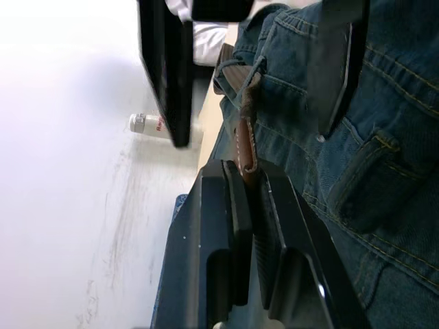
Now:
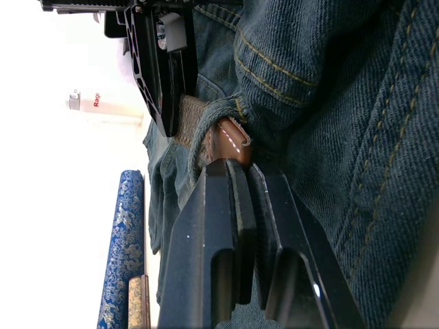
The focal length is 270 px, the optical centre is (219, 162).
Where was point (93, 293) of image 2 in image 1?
[142, 317]
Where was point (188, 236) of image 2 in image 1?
on the gripper
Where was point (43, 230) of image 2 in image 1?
[101, 247]
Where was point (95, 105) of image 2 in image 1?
[158, 129]
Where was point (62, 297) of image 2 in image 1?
[112, 318]
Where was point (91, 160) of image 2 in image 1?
[149, 182]
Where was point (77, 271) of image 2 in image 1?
[129, 292]
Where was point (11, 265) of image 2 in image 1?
[70, 278]
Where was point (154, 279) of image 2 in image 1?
hidden
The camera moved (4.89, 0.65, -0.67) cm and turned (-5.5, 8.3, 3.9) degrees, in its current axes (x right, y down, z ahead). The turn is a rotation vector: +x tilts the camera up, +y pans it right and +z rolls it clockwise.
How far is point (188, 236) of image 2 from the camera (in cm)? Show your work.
Match in image 1: it moves with the camera, so can't triangulate
Depth ≈ 6.1 cm
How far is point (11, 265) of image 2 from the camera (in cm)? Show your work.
Match in image 1: (70, 278)
Lens distortion: too large to triangulate
Depth ≈ 57.1 cm
